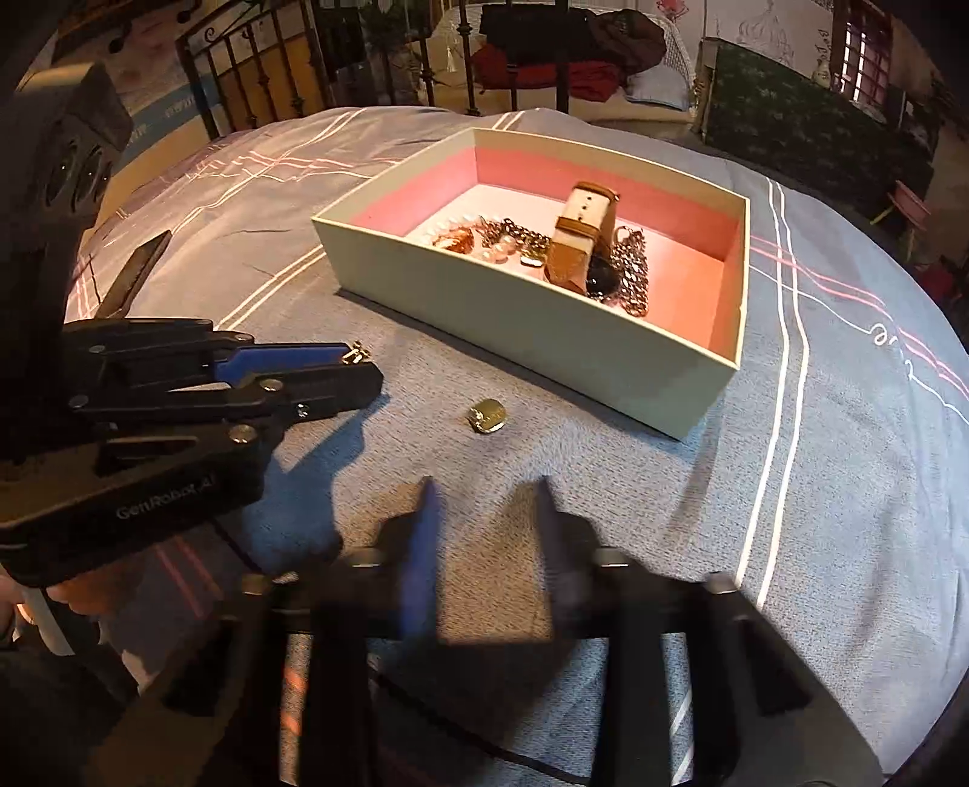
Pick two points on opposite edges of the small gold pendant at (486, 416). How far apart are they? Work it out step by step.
True span ≈ 1.5 cm
Opposite edges: (470, 425), (505, 408)
Span in pixels = √((505 − 470)² + (425 − 408)²) = 39 px
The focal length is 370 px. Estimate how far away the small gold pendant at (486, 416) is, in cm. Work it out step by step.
Depth = focal length × true span / span in pixels = 370 × 1.5 / 39 = 14.2 cm
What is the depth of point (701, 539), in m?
0.110
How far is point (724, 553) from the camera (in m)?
0.105
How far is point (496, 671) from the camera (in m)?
0.090
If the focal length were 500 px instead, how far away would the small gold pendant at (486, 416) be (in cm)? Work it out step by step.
Depth = focal length × true span / span in pixels = 500 × 1.5 / 39 = 19.2 cm
